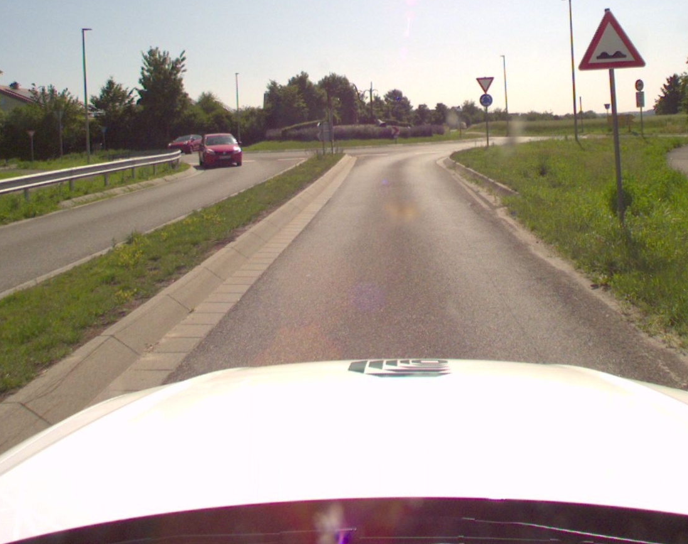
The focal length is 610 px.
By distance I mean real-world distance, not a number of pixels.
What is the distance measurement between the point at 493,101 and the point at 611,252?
904 inches

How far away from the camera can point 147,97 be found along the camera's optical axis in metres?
62.9

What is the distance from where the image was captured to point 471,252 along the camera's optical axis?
6.25 m

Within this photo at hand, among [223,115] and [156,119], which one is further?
[223,115]

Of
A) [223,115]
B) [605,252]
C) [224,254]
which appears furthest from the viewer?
[223,115]

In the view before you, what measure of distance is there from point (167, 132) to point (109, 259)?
6356cm

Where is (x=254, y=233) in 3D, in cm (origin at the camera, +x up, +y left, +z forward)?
(49, 108, 769)

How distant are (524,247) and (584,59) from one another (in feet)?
9.89

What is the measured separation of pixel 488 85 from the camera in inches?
1049

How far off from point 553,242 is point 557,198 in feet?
7.27

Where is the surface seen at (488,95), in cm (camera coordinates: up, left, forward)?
(793, -669, 2678)

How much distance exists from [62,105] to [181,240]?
64751 mm

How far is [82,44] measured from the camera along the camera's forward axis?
34.3m

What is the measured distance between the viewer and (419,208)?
9914 mm

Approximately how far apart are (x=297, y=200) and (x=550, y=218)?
4.85m

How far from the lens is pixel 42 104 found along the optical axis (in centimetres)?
6133

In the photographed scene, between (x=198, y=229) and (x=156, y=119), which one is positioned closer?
(x=198, y=229)

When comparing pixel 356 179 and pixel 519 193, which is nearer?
pixel 519 193

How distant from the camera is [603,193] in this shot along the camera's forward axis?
8.41 meters

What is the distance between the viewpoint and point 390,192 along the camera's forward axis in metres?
12.4

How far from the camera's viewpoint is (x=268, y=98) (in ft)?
242

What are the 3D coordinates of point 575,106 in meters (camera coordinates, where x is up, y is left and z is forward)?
(9.03, -13.16, 32.49)

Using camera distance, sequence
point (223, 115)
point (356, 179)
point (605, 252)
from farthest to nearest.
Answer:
point (223, 115), point (356, 179), point (605, 252)
